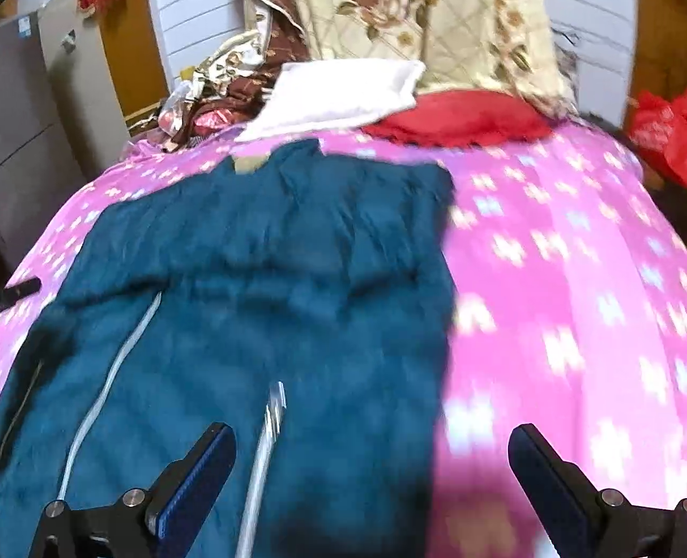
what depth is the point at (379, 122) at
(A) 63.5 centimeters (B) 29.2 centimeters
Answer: A
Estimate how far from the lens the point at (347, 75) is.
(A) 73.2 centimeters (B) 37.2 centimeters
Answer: A
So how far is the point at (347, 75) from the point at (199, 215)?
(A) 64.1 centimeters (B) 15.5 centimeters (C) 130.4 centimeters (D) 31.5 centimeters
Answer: A
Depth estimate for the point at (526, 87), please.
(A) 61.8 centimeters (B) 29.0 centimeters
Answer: A
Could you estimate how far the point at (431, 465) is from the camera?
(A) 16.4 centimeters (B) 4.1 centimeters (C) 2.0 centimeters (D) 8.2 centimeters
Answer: A
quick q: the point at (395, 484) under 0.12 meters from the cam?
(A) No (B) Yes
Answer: A
